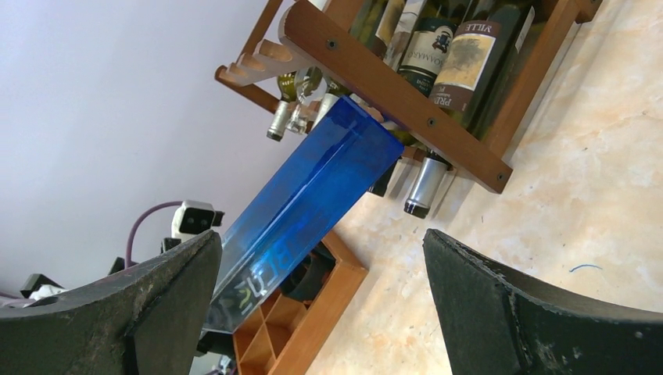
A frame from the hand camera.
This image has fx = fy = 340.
Question: Would you say the brown label seen at (473, 43) is less than 60 cm from the gripper's fingertips?
Options: No | Yes
Answer: Yes

